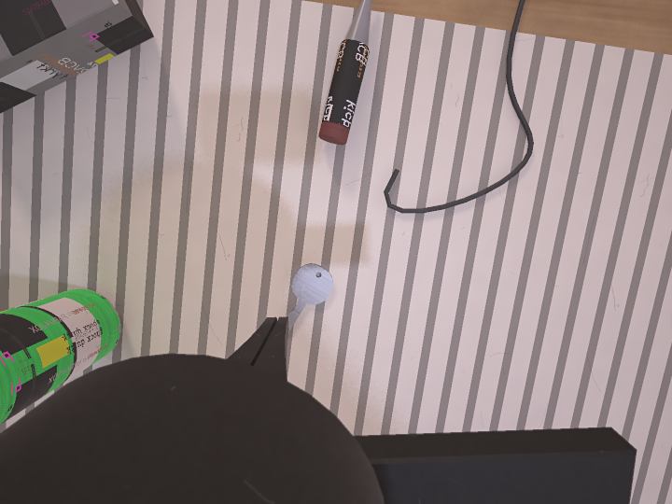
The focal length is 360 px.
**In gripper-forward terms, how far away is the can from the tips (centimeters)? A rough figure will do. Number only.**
5

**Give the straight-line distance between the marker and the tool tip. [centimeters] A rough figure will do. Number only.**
16

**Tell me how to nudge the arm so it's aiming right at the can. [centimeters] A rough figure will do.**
left 13 and down 3

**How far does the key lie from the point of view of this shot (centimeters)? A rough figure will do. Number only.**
25

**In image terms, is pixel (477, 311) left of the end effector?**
No.

